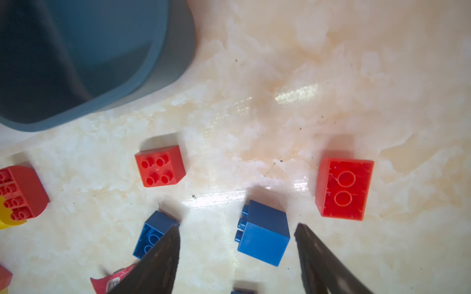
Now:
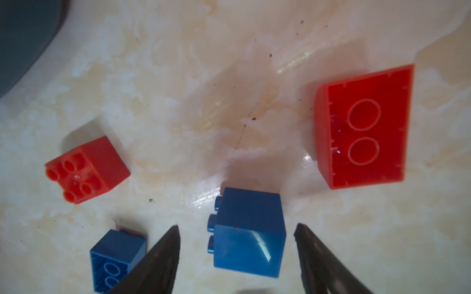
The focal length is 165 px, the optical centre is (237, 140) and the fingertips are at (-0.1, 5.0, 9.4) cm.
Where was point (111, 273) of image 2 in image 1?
[151, 242]
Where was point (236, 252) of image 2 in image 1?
[255, 243]
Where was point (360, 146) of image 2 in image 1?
[342, 195]
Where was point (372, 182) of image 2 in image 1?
[345, 217]
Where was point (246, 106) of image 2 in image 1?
[278, 152]
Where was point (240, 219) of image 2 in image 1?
[262, 222]
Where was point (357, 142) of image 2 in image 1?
[340, 193]
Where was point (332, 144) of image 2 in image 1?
[327, 190]
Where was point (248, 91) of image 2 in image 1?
[281, 144]
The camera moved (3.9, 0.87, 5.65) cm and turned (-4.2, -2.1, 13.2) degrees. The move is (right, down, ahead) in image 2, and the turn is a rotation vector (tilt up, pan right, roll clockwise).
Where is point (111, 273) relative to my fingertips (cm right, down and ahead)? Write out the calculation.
In image 1: (151, 242)
Lens distortion: small
Corrected for the turn = (151, 242) rotated by (4.2, 2.1, -13.2) degrees = (185, 240)
Parallax in x = 185 − 111 = 74 px
Pixels from centre = 185 − 237 = -52 px
Depth = (focal length × move right − pixels from centre × move ahead) ÷ parallax = (165 × 3.9 − (-52) × 5.65) ÷ 74 = (643.5 − (-293.8)) ÷ 74 = 937.3 ÷ 74 = 12.7 cm
Right of the camera ≈ -9.8 cm
Down from the camera ≈ 9.6 cm
Offset = (right, down, depth) − fingertips = (-9.8, 9.6, 12.7) − (-0.1, 5.0, 9.4) = (-9.7, 4.6, 3.3) cm
Would the fingertips close on that exact spot? no
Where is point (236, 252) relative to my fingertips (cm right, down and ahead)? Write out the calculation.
In image 1: (255, 243)
Lens distortion: small
Corrected for the turn = (255, 243) rotated by (4.2, 2.1, -13.2) degrees = (281, 220)
Parallax in x = 281 − 236 = 45 px
Pixels from centre = 281 − 237 = 44 px
Depth = (focal length × move right − pixels from centre × move ahead) ÷ parallax = (165 × 3.9 − 44 × 5.65) ÷ 45 = (643.5 − 248.6) ÷ 45 = 394.9 ÷ 45 = 8.8 cm
Right of the camera ≈ -0.1 cm
Down from the camera ≈ 5.6 cm
Offset = (right, down, depth) − fingertips = (-0.1, 5.6, 8.8) − (-0.1, 5.0, 9.4) = (0.0, 0.6, -0.6) cm
Would the fingertips close on that exact spot? yes
